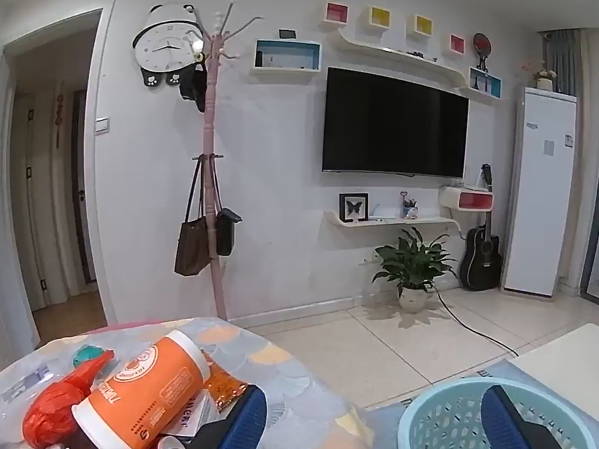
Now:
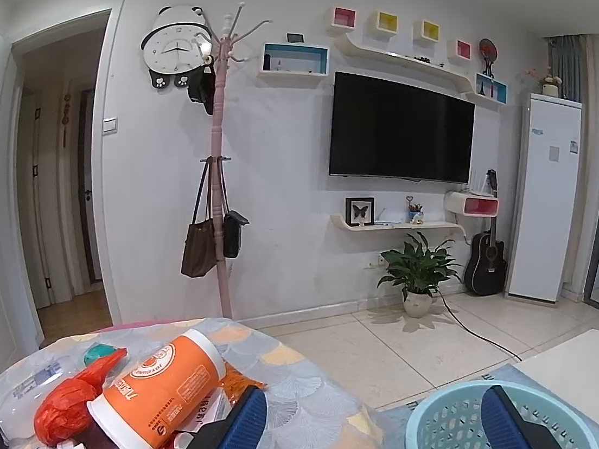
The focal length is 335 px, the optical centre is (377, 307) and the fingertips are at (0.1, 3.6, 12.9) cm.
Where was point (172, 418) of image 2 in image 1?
[155, 422]
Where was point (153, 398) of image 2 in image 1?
[136, 402]
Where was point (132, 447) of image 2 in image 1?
out of view
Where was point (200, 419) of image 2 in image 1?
[185, 422]
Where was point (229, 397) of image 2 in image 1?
[216, 399]
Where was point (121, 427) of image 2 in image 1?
[104, 432]
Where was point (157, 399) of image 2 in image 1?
[140, 403]
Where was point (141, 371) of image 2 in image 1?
[125, 374]
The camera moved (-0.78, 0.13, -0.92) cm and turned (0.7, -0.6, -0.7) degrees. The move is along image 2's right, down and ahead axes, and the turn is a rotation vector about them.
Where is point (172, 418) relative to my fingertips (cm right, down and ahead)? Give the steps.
Match in image 1: (155, 422)
Lens distortion: too large to triangulate
Estimated depth ~ 18.7 cm
Right of the camera ~ -13.9 cm
Down from the camera ~ 7.5 cm
Offset = (right, down, depth) - fingertips = (-13.9, 7.5, 18.7) - (0.1, 3.6, 12.9) = (-14.0, 3.9, 5.8) cm
Between the fingers? no
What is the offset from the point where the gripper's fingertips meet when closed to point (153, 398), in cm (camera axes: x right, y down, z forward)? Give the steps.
Match in image 1: (136, 402)
Lens distortion: too large to triangulate
Estimated depth ~ 18.4 cm
Right of the camera ~ -15.2 cm
Down from the camera ~ 6.2 cm
Offset = (right, down, depth) - fingertips = (-15.2, 6.2, 18.4) - (0.1, 3.6, 12.9) = (-15.3, 2.6, 5.5) cm
Between the fingers? no
